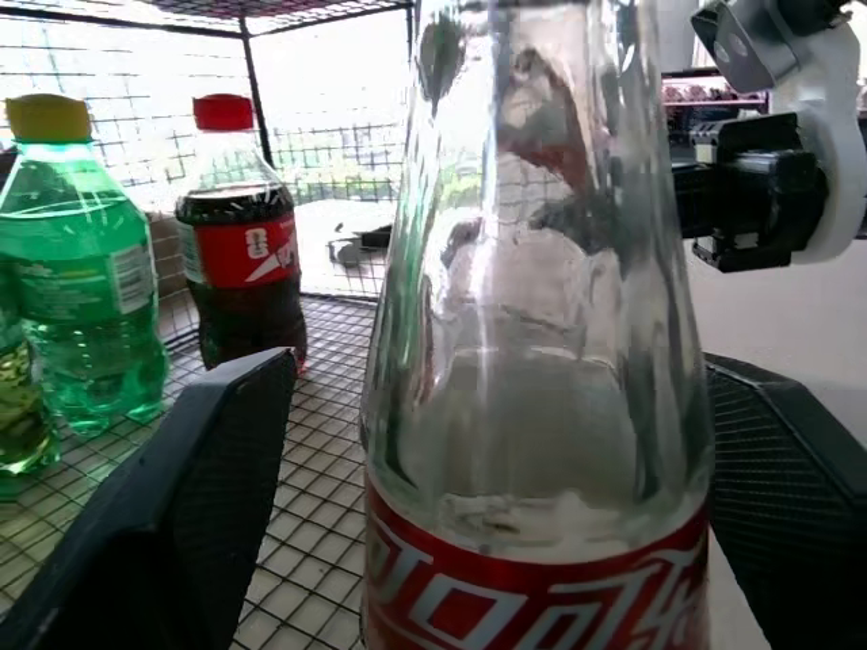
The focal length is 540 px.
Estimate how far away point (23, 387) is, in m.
0.223
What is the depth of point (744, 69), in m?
0.199
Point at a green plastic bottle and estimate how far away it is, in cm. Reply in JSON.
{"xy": [73, 236], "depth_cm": 22.7}
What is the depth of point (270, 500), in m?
0.079
